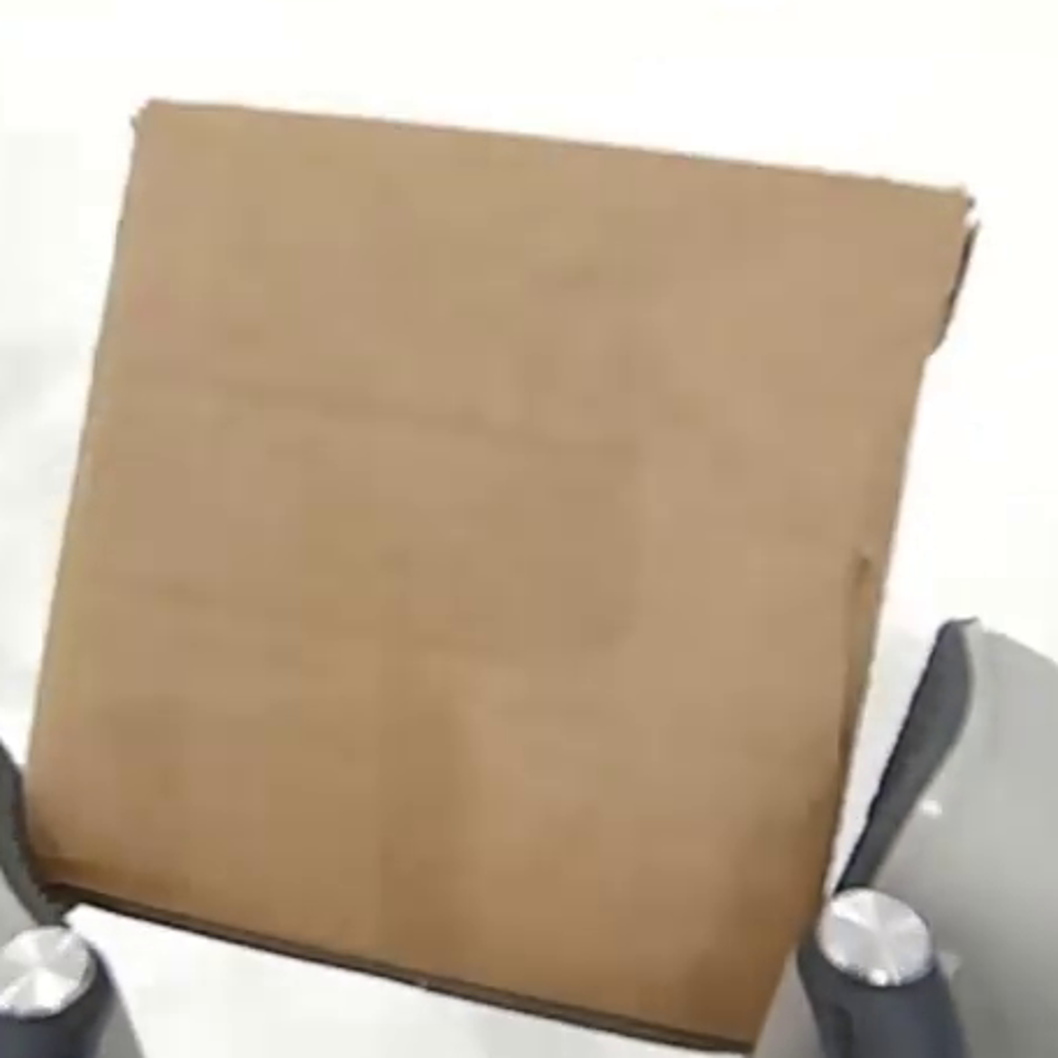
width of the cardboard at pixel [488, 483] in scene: 7.2cm
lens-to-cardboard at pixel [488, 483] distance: 9.4cm
